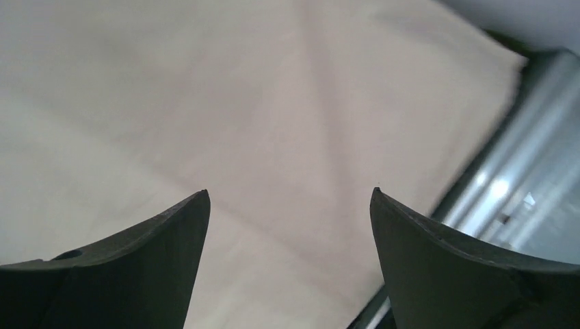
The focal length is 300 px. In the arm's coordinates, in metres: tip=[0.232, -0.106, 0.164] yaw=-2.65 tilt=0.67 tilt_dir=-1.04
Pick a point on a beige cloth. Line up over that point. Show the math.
Beige cloth: pixel (286, 104)
Spot straight below the gripper: (294, 148)
Error right in the image ≈ -0.008 m
Error up in the image ≈ 0.043 m
Image right, in the arm's axes = (cos(yaw), sin(yaw)) = (cos(-2.65), sin(-2.65)) = (-0.882, -0.472)
Image up, in the arm's axes = (-sin(yaw), cos(yaw)) = (0.472, -0.882)
Move = error right * image right + error up * image up = -0.008 * (-0.882, -0.472) + 0.043 * (0.472, -0.882) = (0.027, -0.034) m
Target = tip + move = (0.232, -0.106) + (0.027, -0.034) = (0.259, -0.140) m
Distance to move = sqrt(0.027^2 + (-0.034)^2) = 0.043 m
Lined up before the move (within 0.02 m)? 0.043 >= 0.02, so no
